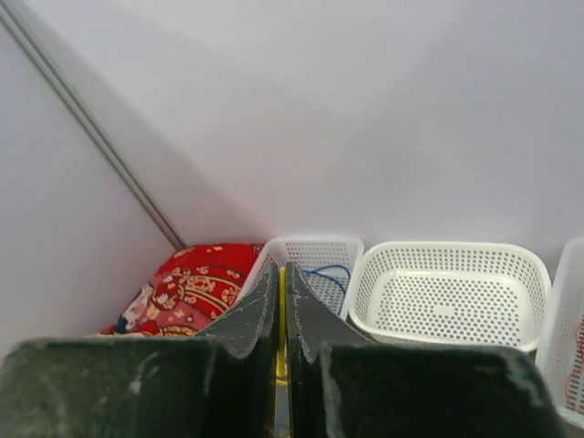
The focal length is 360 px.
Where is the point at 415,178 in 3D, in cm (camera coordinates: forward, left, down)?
(69.5, -24.1, -8.5)

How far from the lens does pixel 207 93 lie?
70.8cm

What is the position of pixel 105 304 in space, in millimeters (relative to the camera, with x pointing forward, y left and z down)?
(901, 473, 209)

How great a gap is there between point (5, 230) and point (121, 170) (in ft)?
0.979

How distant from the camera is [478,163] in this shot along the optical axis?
63.1 centimetres

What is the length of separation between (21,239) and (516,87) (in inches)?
37.38

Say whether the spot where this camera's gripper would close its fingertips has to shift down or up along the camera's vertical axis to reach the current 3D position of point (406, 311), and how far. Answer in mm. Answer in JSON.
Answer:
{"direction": "down", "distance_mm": 175}

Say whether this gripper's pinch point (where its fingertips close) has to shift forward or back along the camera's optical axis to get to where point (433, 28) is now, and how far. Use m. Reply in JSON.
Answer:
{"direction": "forward", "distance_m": 0.358}

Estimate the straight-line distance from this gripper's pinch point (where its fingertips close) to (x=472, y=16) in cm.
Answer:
51.4

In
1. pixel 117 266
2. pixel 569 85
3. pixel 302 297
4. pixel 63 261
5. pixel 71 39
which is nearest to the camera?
pixel 302 297

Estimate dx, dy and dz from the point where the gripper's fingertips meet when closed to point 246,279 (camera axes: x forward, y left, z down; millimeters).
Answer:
(715, 105, 119)

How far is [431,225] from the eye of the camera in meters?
0.765

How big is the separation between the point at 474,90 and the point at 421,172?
0.177 metres

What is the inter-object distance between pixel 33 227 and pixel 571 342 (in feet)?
3.468

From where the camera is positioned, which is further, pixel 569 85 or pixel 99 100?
pixel 99 100

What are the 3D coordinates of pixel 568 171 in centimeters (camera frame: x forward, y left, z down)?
(58.8, -46.0, -8.5)

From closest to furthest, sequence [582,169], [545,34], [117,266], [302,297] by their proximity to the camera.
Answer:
[302,297] → [545,34] → [582,169] → [117,266]

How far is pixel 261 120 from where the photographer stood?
28.16 inches

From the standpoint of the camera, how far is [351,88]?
609mm

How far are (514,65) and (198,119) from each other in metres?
0.578

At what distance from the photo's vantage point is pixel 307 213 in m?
0.860

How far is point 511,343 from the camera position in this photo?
656mm

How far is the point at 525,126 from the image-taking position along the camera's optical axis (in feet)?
1.841

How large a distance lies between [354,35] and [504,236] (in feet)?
1.623

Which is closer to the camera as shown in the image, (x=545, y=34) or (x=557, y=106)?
(x=545, y=34)

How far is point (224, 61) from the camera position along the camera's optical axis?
2.126 ft

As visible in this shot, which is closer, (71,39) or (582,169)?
(582,169)
